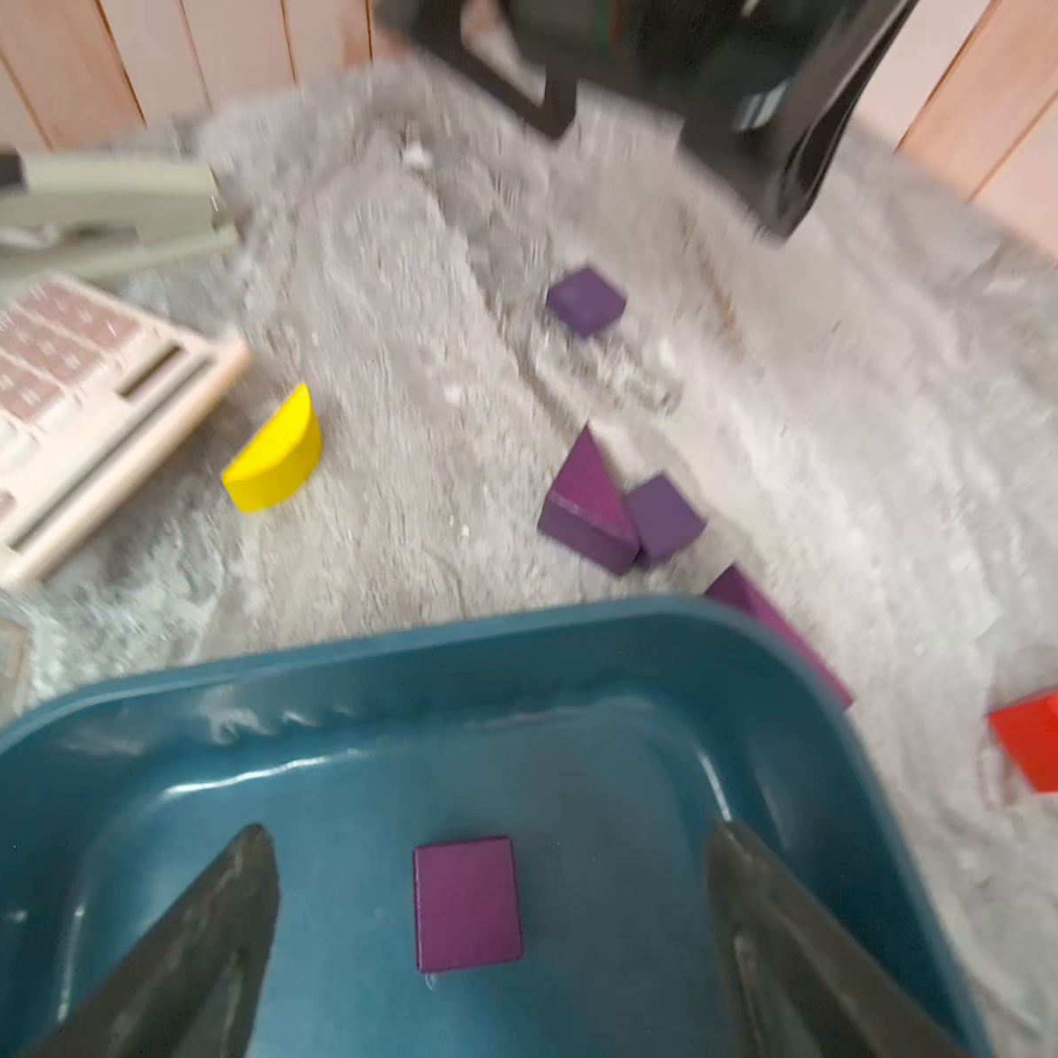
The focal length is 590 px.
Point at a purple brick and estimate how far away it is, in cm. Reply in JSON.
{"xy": [463, 872], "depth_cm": 16.8}
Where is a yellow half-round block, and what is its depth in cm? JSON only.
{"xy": [275, 460], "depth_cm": 23.5}
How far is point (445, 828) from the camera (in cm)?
19.8
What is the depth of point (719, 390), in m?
0.296
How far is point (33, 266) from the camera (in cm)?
29.2
